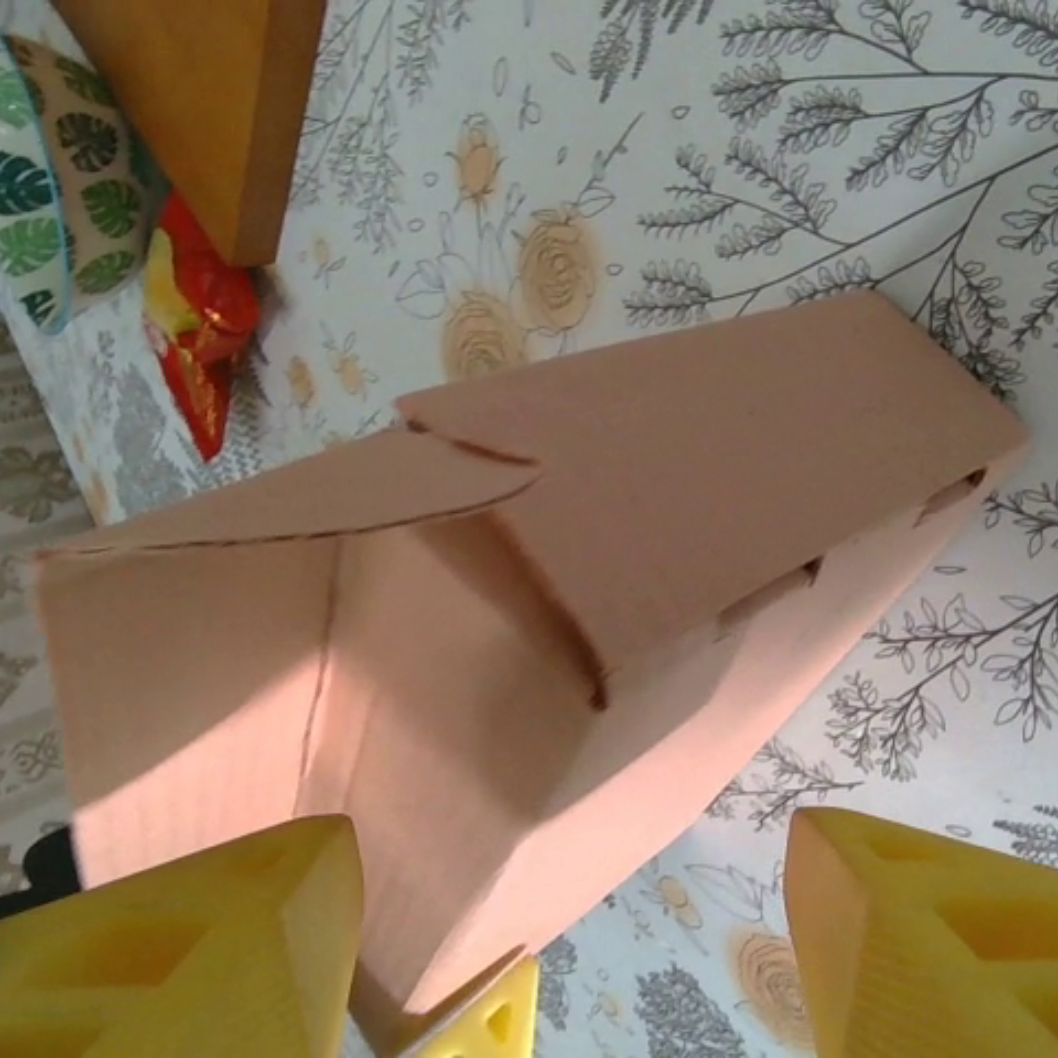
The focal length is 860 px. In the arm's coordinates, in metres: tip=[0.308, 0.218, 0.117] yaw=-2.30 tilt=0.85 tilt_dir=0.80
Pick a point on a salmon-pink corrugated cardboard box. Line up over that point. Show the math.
Salmon-pink corrugated cardboard box: pixel (501, 629)
Spot straight below the gripper: (996, 567)
Error right in the picture ≈ -0.013 m
Error up in the picture ≈ 0.022 m, ignoring height (the point only appears below the landing spot because of the viewpoint)
Picture right, in the arm's axes = (cos(yaw), sin(yaw)) = (cos(-2.30), sin(-2.30)) = (-0.666, -0.746)
Picture up, in the arm's axes = (-sin(yaw), cos(yaw)) = (0.746, -0.666)
Move = error right × picture right + error up × picture up = -0.013 × (-0.666, -0.746) + 0.022 × (0.746, -0.666) = (0.025, -0.005) m
Target = tip + move = (0.308, 0.218) + (0.025, -0.005) = (0.333, 0.213) m
Distance to move = √(0.025² + (-0.005)²) = 0.025 m
Lined up before the move (within 0.02 m)? 0.025 ≥ 0.02, so no
